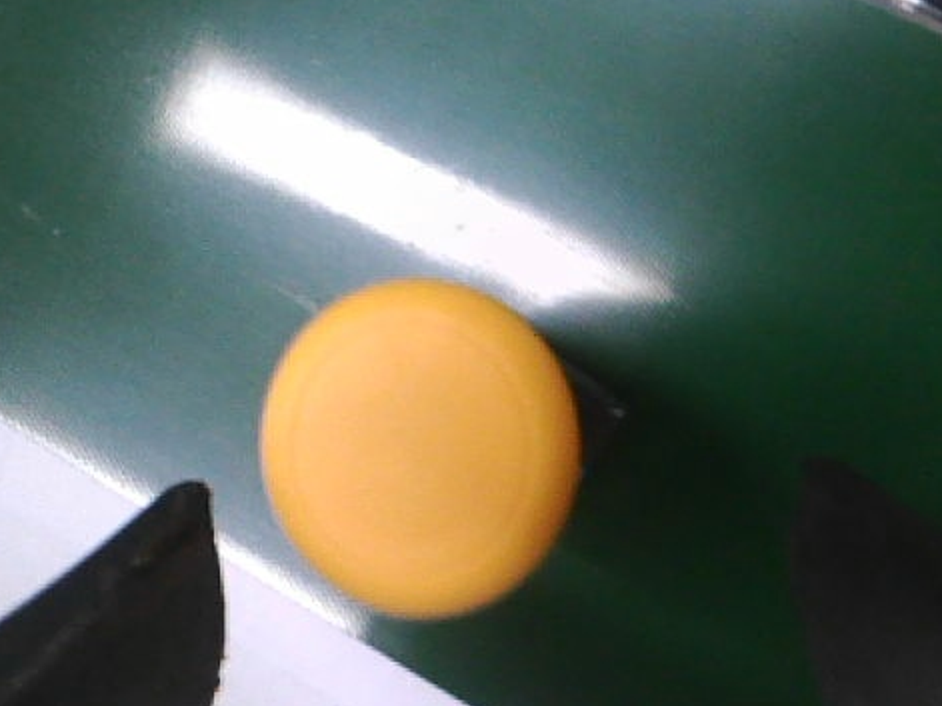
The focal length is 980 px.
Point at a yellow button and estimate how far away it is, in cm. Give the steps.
Pixel: (419, 417)
Edge pixels: (421, 281), (421, 617)
Apparent size = 617 - 281 = 336 px
Actual size ~ 4.3 cm
Distance from the camera = focal length * actual size / apparent size = 980 * 4.3 / 336 = 12.5 cm
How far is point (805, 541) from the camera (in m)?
0.112
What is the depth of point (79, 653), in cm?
8.0
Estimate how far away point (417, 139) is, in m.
0.193
